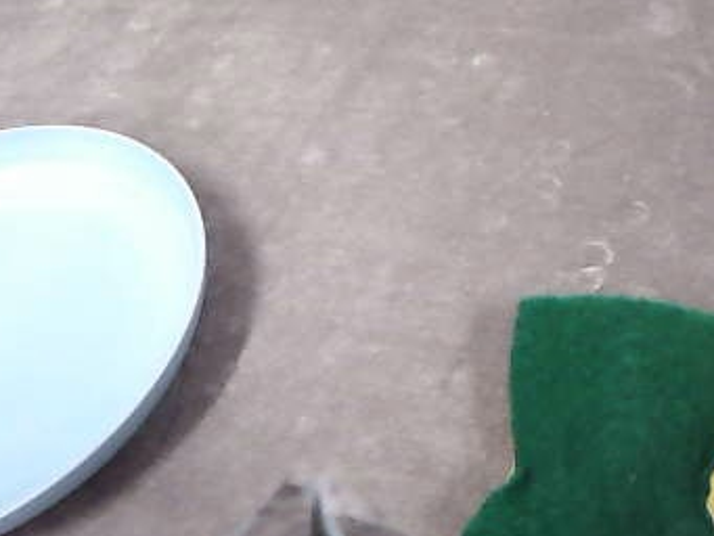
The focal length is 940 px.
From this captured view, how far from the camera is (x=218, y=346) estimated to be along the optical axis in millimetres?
340

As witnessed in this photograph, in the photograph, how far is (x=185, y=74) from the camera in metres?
0.459

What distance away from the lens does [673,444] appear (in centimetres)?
24.6

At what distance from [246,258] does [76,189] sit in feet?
0.292

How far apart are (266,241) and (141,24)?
0.618 ft

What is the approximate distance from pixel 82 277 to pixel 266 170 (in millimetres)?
88

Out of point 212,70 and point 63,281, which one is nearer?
point 63,281

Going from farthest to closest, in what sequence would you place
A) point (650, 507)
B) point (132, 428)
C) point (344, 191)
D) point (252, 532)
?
1. point (344, 191)
2. point (132, 428)
3. point (650, 507)
4. point (252, 532)

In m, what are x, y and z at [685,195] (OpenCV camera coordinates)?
(0.116, -0.025, 0.342)

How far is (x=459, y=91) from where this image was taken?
0.407 meters

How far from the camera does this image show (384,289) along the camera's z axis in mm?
342

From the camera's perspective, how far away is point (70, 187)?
15.86 inches

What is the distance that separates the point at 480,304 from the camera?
1.078 feet

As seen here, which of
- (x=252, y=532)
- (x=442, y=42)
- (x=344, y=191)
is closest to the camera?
(x=252, y=532)

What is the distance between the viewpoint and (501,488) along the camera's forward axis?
254 mm

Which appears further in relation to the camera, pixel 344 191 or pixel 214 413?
pixel 344 191

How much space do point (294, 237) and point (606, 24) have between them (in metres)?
0.166

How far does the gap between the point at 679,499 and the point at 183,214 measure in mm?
208

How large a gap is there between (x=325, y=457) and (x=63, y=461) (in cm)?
9.0

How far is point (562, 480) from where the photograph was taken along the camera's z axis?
24.7cm

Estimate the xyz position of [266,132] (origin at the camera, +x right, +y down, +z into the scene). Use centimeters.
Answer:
(-4.0, -5.9, 41.6)

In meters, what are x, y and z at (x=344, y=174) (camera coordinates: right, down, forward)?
(-0.005, -0.038, 0.387)

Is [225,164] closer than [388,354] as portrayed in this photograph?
No
